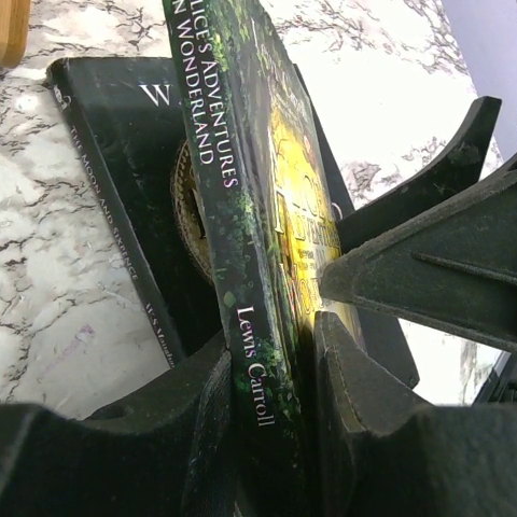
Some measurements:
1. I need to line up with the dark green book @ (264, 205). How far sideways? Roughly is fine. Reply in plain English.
Looks like 3 millimeters left.
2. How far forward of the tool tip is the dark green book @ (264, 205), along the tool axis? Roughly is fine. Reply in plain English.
I'd say 7 millimeters.
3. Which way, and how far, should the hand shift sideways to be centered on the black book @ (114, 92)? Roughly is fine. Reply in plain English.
Looks like 71 millimeters left.
